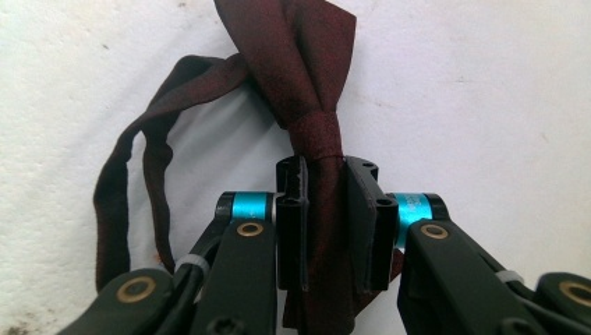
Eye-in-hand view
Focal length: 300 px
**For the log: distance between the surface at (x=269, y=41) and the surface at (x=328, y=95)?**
2.5cm

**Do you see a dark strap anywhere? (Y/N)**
Y

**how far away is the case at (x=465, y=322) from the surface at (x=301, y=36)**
Not in the image

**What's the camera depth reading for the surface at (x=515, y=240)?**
12.5cm

